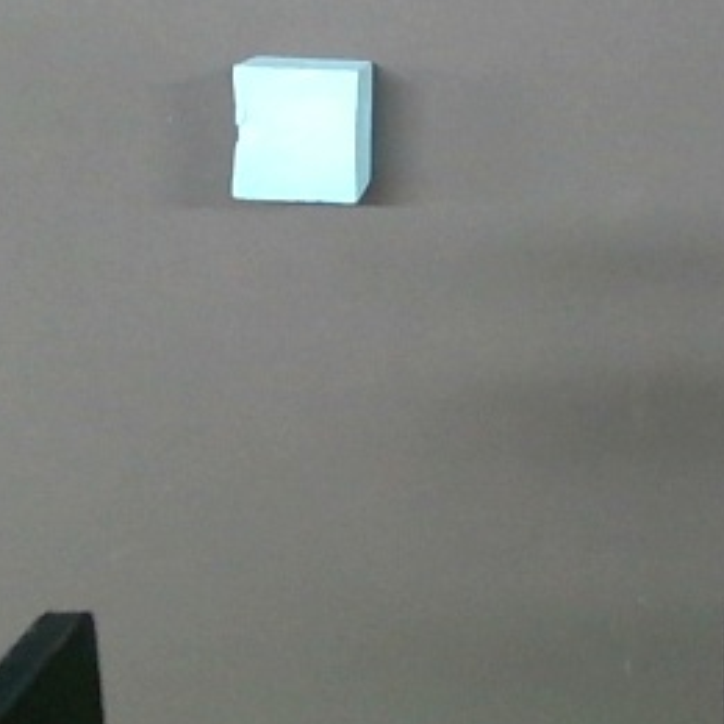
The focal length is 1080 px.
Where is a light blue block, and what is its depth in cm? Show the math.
Location: (300, 106)
Edge pixels: (300, 199), (304, 58)
Span in pixels = √((304 - 300)² + (199 - 58)²) = 141 px
Physical span ≈ 6.4 cm
Distance = focal length · physical span / span in pixels = 1080 · 6.4 / 141 = 49.0 cm
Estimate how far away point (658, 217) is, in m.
0.559
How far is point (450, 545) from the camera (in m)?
0.609
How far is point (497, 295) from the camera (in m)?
0.570
